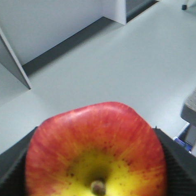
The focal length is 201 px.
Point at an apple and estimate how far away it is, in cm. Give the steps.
Position in the image: (96, 139)
Endpoints: (28, 148), (162, 148)
Apparent size = 162 − 28 = 134 px
True size ≈ 5.7 cm
Distance = focal length × true size / apparent size = 201 × 5.7 / 134 = 8.6 cm
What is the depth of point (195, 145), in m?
0.391
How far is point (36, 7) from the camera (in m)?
1.663
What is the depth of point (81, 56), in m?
1.820
